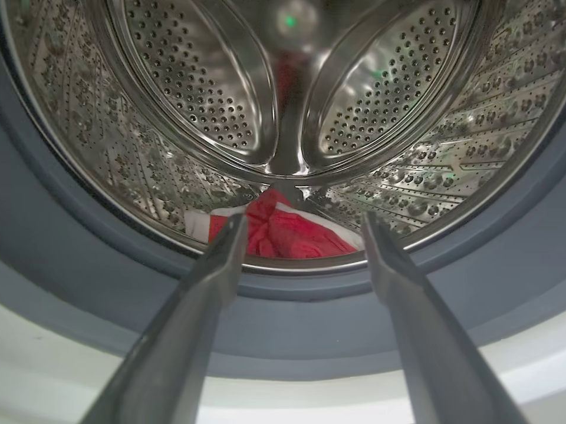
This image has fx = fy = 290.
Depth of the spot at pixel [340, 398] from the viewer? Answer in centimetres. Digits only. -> 24.6
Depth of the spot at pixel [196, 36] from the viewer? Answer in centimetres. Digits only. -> 41.8
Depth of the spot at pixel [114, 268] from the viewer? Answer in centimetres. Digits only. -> 19.3
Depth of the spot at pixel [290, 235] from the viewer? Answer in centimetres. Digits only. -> 32.1
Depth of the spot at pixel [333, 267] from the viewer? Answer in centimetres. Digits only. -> 25.7
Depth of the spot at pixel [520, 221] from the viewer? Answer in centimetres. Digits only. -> 16.4
